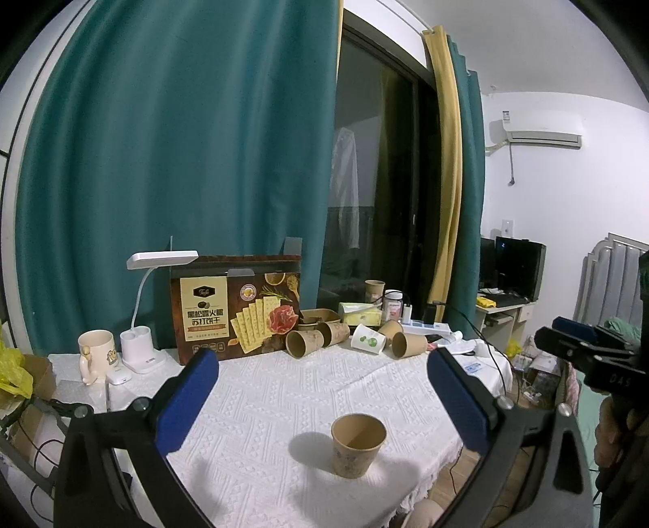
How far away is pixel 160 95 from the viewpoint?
15.45 inches

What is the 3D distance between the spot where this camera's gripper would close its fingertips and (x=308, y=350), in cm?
50.6

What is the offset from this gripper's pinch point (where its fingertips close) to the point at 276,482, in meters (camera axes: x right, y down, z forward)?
(-0.062, 0.245, 0.120)

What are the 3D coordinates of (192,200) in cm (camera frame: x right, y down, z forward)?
(-32.1, -19.0, 54.2)

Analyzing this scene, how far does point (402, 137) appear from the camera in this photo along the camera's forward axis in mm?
1274

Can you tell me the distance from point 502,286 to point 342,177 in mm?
1510

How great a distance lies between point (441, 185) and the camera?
3.651 ft

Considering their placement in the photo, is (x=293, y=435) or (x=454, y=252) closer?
(x=293, y=435)

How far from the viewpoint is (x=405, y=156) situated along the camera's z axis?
4.192ft

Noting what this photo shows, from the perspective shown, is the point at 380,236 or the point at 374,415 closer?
the point at 374,415

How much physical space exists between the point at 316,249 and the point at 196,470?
2.093ft

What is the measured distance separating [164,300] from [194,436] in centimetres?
39.2

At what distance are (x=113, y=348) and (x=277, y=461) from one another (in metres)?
0.431

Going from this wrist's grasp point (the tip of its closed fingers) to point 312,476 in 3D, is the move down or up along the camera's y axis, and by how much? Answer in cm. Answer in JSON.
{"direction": "down", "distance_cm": 24.6}

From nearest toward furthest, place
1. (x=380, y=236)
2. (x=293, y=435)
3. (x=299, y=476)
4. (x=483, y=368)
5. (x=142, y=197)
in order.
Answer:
(x=299, y=476)
(x=293, y=435)
(x=142, y=197)
(x=483, y=368)
(x=380, y=236)

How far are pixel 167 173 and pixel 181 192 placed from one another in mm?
64

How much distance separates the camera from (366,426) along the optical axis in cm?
30.4

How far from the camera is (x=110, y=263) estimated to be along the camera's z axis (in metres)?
0.442

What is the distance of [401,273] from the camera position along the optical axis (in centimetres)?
137.0

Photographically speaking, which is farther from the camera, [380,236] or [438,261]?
[380,236]

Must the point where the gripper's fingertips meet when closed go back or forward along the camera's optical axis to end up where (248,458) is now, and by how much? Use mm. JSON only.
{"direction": "forward", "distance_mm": 157}

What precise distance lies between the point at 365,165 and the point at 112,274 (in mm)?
1302

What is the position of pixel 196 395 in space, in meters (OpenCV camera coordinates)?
(-0.051, 0.048, 0.083)

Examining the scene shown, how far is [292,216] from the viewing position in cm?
70.5

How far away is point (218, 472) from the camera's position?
246mm

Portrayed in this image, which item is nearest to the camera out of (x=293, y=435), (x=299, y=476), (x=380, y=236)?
(x=299, y=476)

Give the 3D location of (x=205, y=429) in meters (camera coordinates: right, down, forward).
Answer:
(-0.194, 0.255, 0.327)
